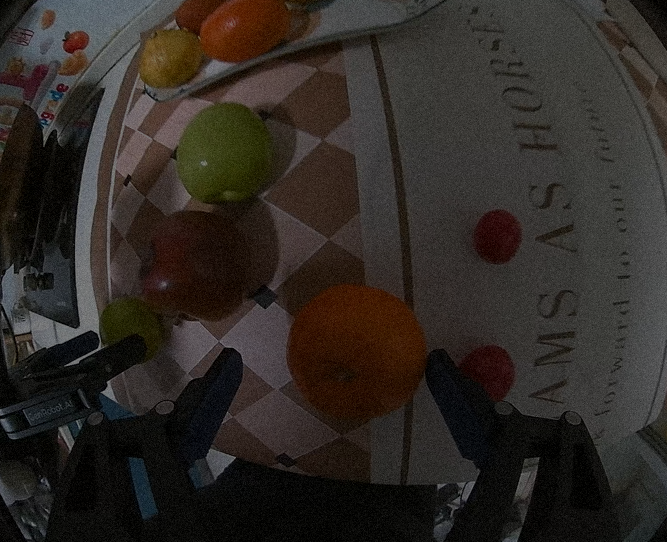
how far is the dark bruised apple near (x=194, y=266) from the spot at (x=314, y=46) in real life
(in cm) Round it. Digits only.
17
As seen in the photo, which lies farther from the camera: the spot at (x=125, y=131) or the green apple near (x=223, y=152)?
spot at (x=125, y=131)
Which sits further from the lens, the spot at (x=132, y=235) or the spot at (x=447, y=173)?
spot at (x=132, y=235)
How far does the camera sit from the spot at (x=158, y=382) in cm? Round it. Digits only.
20
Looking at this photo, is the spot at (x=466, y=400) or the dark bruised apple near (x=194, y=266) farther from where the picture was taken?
dark bruised apple near (x=194, y=266)
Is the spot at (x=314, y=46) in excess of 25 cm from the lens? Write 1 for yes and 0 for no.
0
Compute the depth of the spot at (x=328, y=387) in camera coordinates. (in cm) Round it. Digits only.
10
